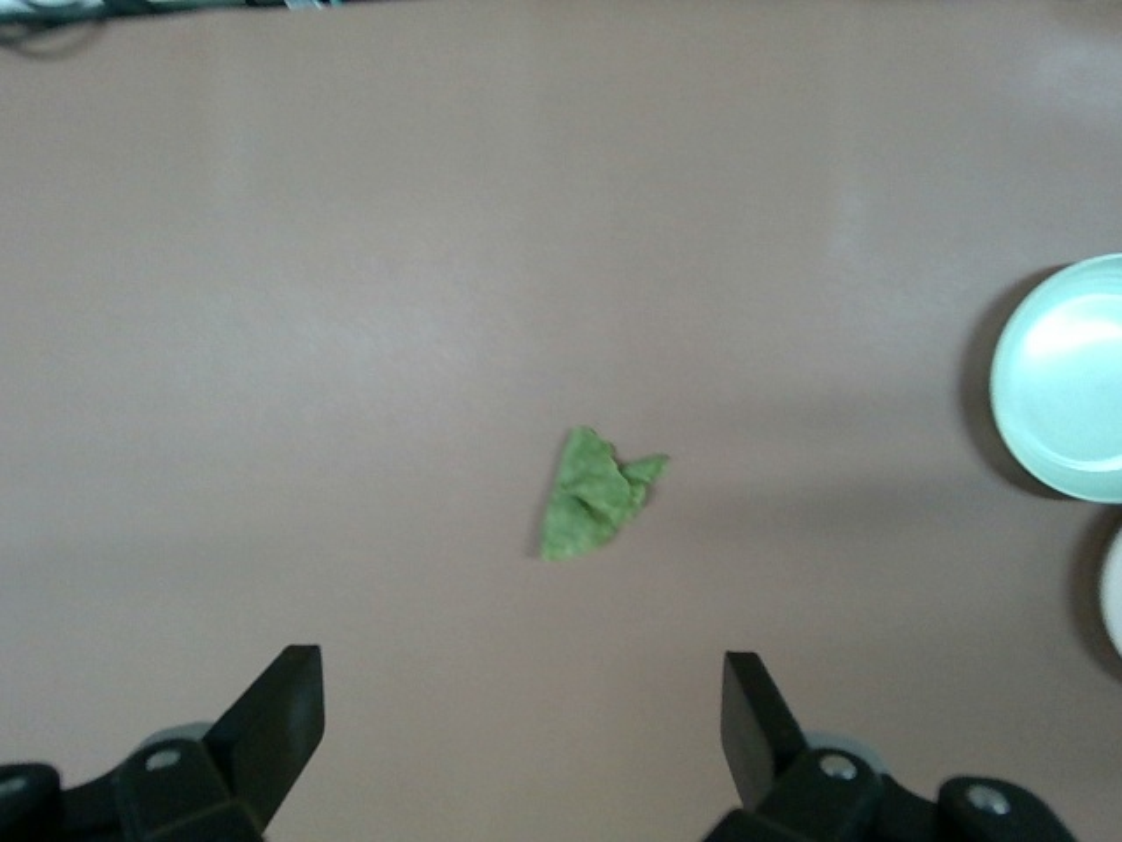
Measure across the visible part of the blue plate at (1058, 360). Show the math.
Real size ≈ 17.4 cm
Opposite edges: (1056, 274), (1056, 488)
Size in pixels = 488 - 274 = 214 px
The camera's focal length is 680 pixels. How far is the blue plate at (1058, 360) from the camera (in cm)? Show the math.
Depth = focal length · real size / size in pixels = 680 · 17.4 / 214 = 55.3 cm
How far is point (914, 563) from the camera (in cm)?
58.2
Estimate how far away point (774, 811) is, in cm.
9.3
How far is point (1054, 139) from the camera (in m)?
0.549
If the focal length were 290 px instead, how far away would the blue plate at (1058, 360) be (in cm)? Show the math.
Depth = focal length · real size / size in pixels = 290 · 17.4 / 214 = 23.6 cm
